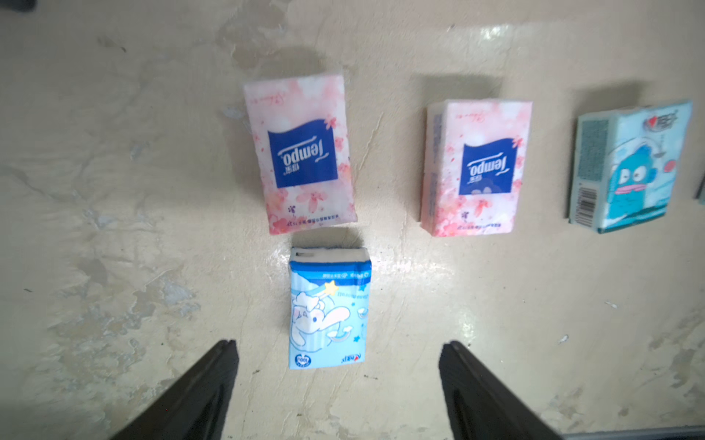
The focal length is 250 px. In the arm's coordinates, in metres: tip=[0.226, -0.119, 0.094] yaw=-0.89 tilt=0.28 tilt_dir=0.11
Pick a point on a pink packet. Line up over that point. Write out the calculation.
Pink packet: at (303, 152)
Spot straight below the gripper: (328, 282)
Offset right in the image ~ -0.011 m
Offset up in the image ~ 0.071 m
Image right, in the arm's axes = (cos(yaw), sin(yaw)) = (cos(-0.89), sin(-0.89)) = (0.629, -0.777)
Image up, in the arm's axes = (-sin(yaw), cos(yaw)) = (0.777, 0.629)
Move = offset right * image right + offset up * image up = -0.011 * (0.629, -0.777) + 0.071 * (0.777, 0.629) = (0.048, 0.053) m
Goal = tip + move = (0.226, -0.119) + (0.048, 0.053) = (0.274, -0.066) m
Length of the move = sqrt(0.048**2 + 0.053**2) = 0.072 m
Already lined up (within 0.02 m)? 0.072 >= 0.02, so no
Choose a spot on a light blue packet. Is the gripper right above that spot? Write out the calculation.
Light blue packet: at (328, 308)
Spot straight below the gripper: (328, 282)
Offset right in the image ~ 0.000 m
Offset up in the image ~ -0.016 m
Image right, in the arm's axes = (cos(yaw), sin(yaw)) = (cos(-0.89), sin(-0.89)) = (0.629, -0.777)
Image up, in the arm's axes = (-sin(yaw), cos(yaw)) = (0.777, 0.629)
Move = offset right * image right + offset up * image up = 0.000 * (0.629, -0.777) + (-0.016) * (0.777, 0.629) = (-0.012, -0.010) m
Goal = tip + move = (0.226, -0.119) + (-0.012, -0.010) = (0.214, -0.129) m
Length of the move = sqrt((-0.012)**2 + (-0.010)**2) = 0.016 m
Lined up (within 0.02 m)? 0.016 < 0.02, so yes
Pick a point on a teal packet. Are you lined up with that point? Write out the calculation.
Teal packet: at (629, 164)
Spot straight below the gripper: (328, 282)
Offset right in the image ~ 0.184 m
Offset up in the image ~ 0.062 m
Image right, in the arm's axes = (cos(yaw), sin(yaw)) = (cos(-0.89), sin(-0.89)) = (0.629, -0.777)
Image up, in the arm's axes = (-sin(yaw), cos(yaw)) = (0.777, 0.629)
Move = offset right * image right + offset up * image up = 0.184 * (0.629, -0.777) + 0.062 * (0.777, 0.629) = (0.164, -0.104) m
Goal = tip + move = (0.226, -0.119) + (0.164, -0.104) = (0.390, -0.223) m
Length of the move = sqrt(0.164**2 + (-0.104)**2) = 0.194 m
Lined up (within 0.02 m)? 0.194 >= 0.02, so no
